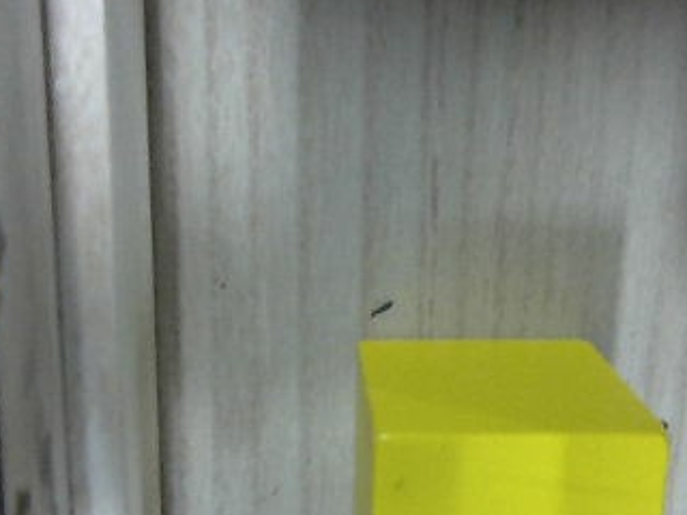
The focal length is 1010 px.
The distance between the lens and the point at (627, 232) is 202 mm.
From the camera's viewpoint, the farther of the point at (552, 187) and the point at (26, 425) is the point at (552, 187).
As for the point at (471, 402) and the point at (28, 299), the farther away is the point at (471, 402).
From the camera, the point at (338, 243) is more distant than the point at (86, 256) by 41 mm.
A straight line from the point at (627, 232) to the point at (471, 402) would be 54 mm long.
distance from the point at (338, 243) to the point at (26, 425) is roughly 74 mm
